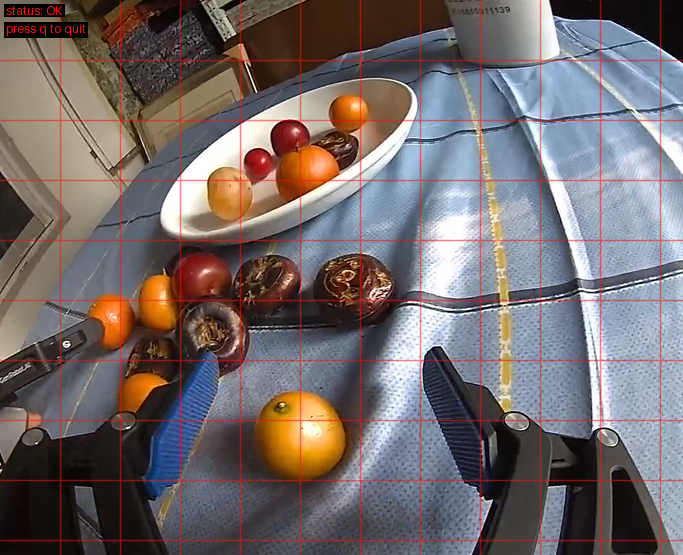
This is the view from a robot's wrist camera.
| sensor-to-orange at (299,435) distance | 12 cm |
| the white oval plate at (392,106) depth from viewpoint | 29 cm |
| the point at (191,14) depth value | 100 cm |
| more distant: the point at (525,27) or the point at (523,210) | the point at (525,27) |
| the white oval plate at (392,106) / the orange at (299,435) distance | 28 cm |
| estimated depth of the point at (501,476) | 6 cm |
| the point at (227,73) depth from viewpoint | 108 cm |
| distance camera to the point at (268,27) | 98 cm |
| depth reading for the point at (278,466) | 11 cm |
